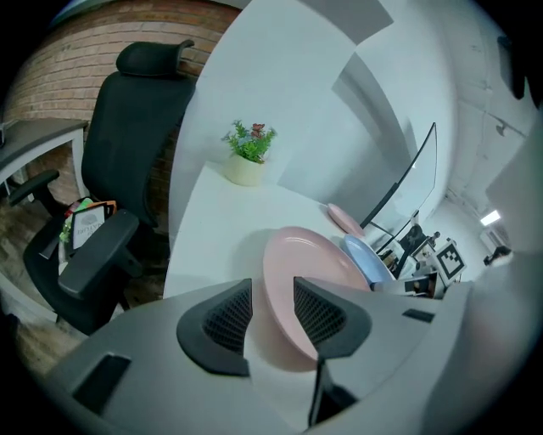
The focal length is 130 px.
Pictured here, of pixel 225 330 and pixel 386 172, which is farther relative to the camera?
pixel 386 172

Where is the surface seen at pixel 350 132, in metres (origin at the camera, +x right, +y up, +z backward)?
(0.491, 0.538, -0.665)

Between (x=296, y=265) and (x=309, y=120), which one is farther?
(x=309, y=120)

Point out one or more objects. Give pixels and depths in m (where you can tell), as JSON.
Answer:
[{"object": "large pink plate", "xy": [310, 256], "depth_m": 0.261}, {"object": "black office chair", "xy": [137, 128]}, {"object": "potted plant", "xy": [248, 157], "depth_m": 0.336}, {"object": "blue plate", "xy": [365, 259], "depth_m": 0.401}]

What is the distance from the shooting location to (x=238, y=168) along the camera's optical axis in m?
0.343

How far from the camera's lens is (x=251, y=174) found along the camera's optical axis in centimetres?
36.8

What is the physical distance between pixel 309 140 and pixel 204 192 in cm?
64.3

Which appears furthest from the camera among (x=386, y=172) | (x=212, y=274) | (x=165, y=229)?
(x=386, y=172)

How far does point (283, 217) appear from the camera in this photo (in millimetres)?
353

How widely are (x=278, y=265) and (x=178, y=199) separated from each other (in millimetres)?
515

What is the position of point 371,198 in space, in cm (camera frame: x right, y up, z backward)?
(102.0, 19.3, -115.6)

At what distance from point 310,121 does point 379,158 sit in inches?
34.59

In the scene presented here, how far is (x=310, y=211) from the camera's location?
513 mm

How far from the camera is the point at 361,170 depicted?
34.91 inches

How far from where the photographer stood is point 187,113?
298 millimetres

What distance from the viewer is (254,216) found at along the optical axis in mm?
287

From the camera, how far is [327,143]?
0.680m

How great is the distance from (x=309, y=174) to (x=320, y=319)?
0.825 metres
